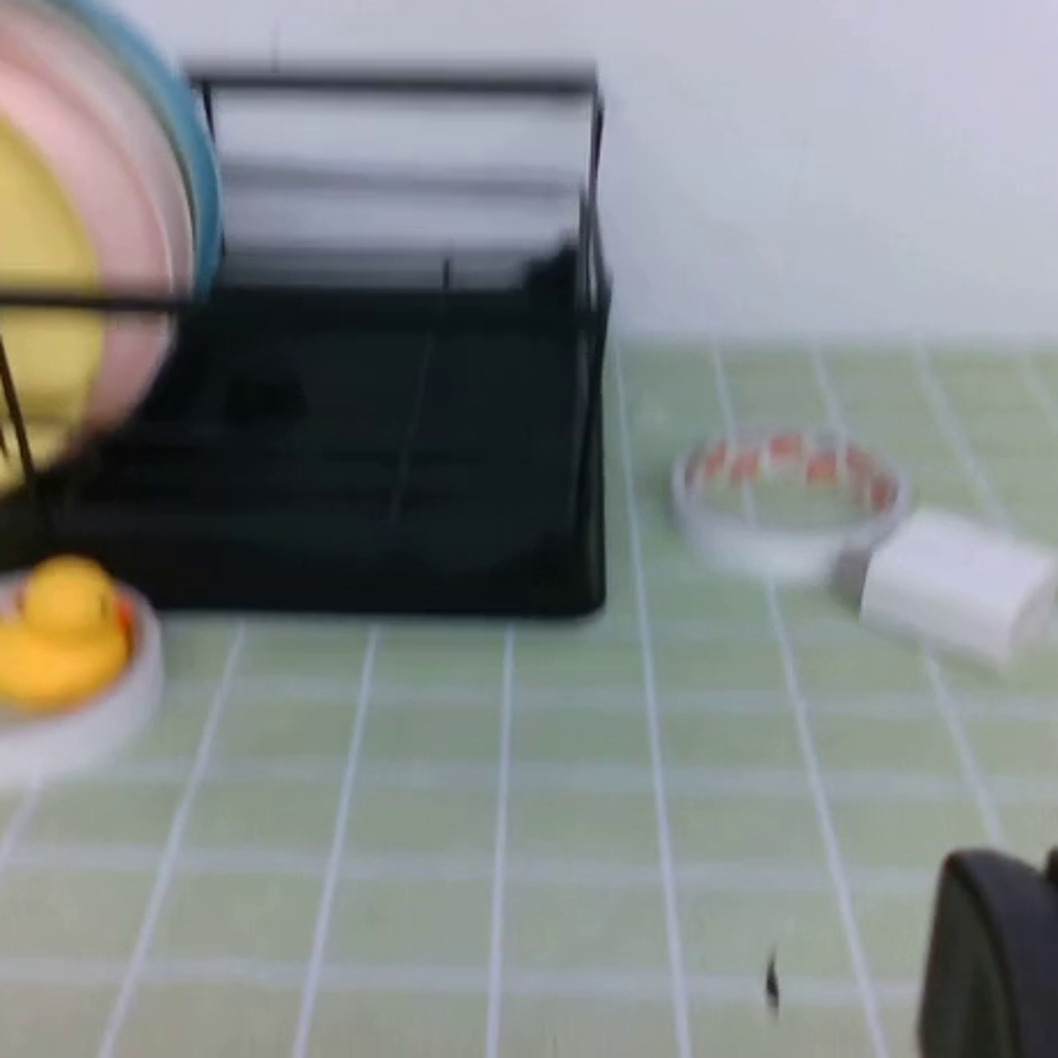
Does dragging the white block located at (960, 585) leftward take it away from the middle of the image? -> no
For the quickest grab of the rack located at (365, 436), should the gripper parked at the right or left edge of the picture be used? -> left
Would lifting the white block located at (960, 585) straight up in the picture leave it on the right side of the image? -> yes
Would swinging the camera left bring the rack located at (365, 436) closer to the middle of the image? -> yes
